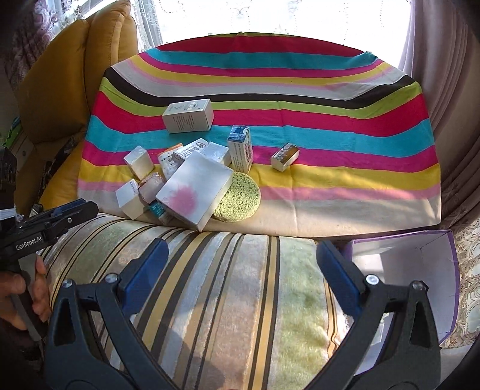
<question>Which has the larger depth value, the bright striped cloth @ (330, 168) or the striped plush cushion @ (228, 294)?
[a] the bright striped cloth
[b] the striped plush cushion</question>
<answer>[a]</answer>
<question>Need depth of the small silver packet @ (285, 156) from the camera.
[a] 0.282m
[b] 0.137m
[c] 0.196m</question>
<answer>[a]</answer>
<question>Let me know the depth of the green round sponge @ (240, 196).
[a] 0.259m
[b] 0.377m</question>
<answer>[a]</answer>
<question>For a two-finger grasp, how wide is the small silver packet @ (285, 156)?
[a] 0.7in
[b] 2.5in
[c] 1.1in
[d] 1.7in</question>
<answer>[c]</answer>
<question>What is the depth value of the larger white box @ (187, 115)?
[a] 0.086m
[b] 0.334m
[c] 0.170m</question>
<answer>[b]</answer>
